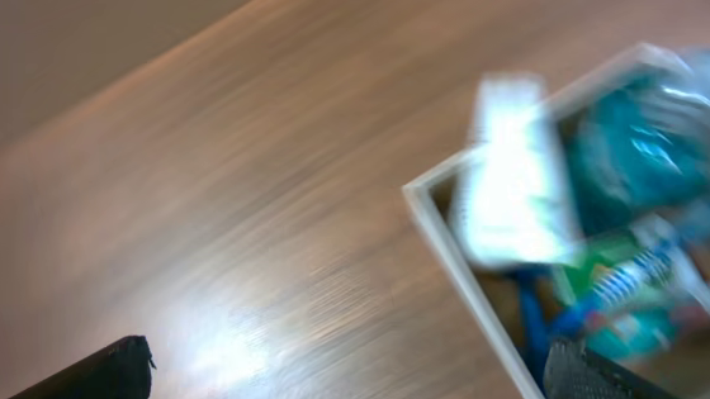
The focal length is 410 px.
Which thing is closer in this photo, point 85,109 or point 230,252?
point 230,252

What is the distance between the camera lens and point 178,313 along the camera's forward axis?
1.299 feet

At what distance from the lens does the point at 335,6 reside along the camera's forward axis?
0.46 m

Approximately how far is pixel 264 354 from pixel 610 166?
30.9 centimetres

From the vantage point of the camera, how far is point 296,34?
0.46m

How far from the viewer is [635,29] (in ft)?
1.24

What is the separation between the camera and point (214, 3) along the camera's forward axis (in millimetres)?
467

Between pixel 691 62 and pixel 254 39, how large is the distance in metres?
0.42

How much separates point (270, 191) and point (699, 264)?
36.7 centimetres

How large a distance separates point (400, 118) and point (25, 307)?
44.7 cm

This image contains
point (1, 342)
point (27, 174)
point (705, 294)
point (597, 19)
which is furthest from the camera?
point (27, 174)

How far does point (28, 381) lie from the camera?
0.41 meters

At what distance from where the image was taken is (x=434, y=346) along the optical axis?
1.114 feet

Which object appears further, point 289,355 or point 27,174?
point 27,174

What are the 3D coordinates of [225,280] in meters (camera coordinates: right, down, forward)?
(-0.126, 0.079, 0.395)

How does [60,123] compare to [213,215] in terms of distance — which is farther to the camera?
[60,123]

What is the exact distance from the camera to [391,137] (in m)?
0.40

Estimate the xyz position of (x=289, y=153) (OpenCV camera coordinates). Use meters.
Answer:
(-0.066, -0.046, 0.418)

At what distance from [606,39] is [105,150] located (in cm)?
53.4

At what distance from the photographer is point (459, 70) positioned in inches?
15.92

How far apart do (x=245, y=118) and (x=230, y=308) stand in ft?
0.65

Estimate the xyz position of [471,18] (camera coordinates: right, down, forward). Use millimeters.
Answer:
(116, -182, 417)

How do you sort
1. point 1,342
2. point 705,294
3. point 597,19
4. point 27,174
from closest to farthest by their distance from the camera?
point 705,294 < point 597,19 < point 1,342 < point 27,174
